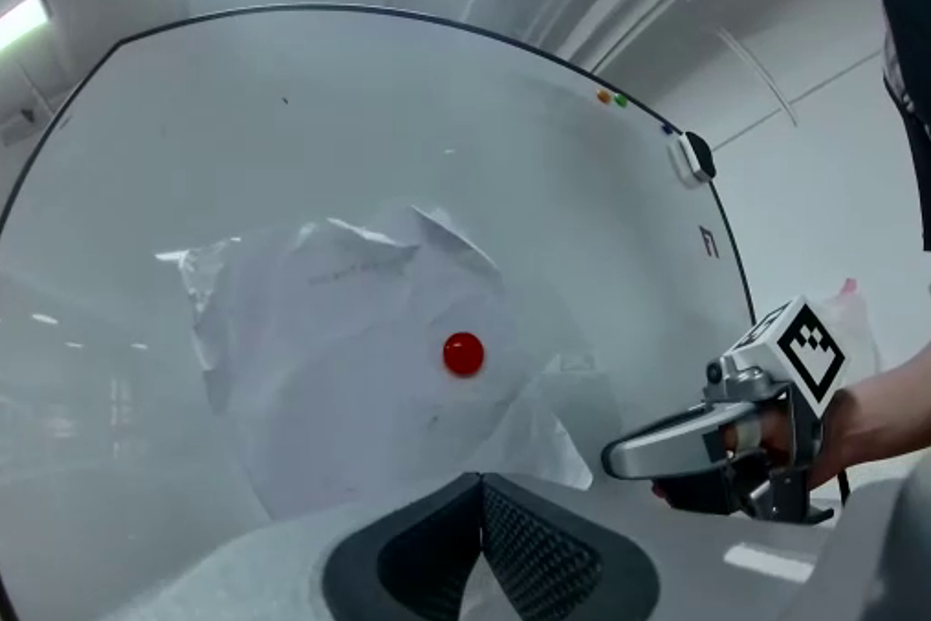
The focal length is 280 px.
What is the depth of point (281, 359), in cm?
15.4
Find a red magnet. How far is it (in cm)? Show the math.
Position in the image: (464, 352)
Edge pixels: (463, 332), (463, 378)
Apparent size = 378 - 332 = 46 px
True size ~ 3.4 cm
Distance = focal length * true size / apparent size = 280 * 3.4 / 46 = 20.7 cm
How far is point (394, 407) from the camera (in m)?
0.18
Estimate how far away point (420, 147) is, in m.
0.23
